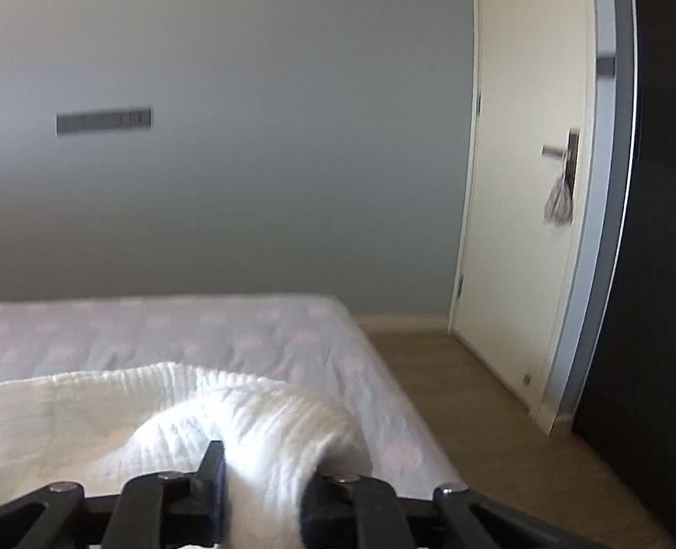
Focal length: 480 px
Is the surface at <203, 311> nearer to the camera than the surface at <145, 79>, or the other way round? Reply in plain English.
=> The surface at <145, 79> and the surface at <203, 311> differ in depth, and the closer of them is the surface at <203, 311>.
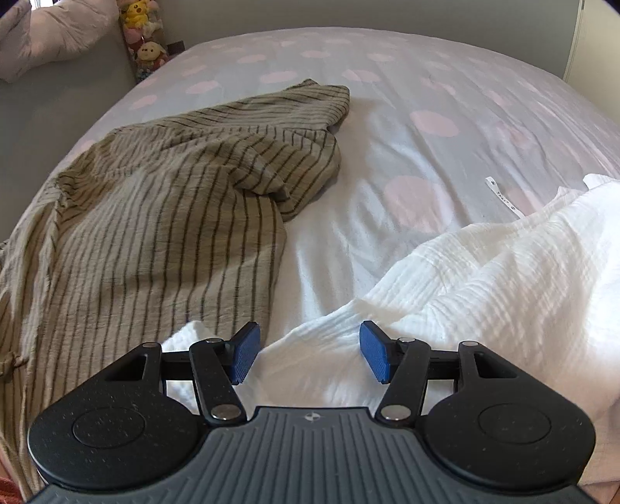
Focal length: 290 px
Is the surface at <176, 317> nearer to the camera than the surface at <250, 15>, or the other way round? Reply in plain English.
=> The surface at <250, 15> and the surface at <176, 317> differ in depth, and the closer of them is the surface at <176, 317>.
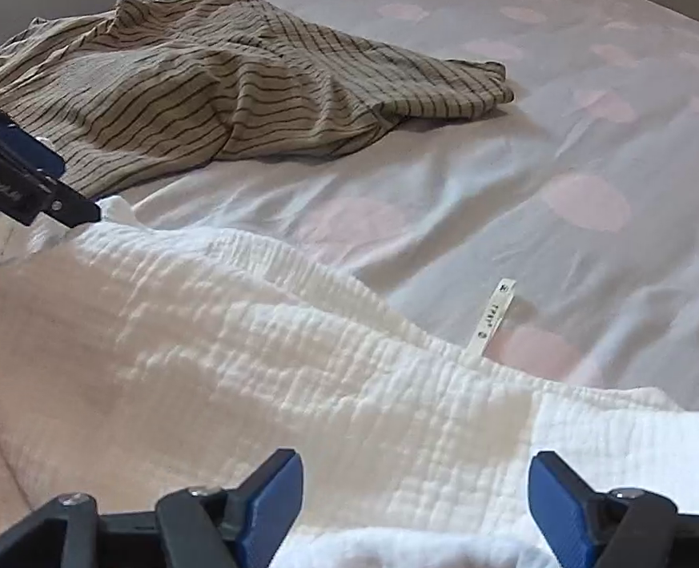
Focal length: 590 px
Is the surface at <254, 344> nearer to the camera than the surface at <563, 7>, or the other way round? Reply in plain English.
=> The surface at <563, 7> and the surface at <254, 344> differ in depth, and the closer of them is the surface at <254, 344>.
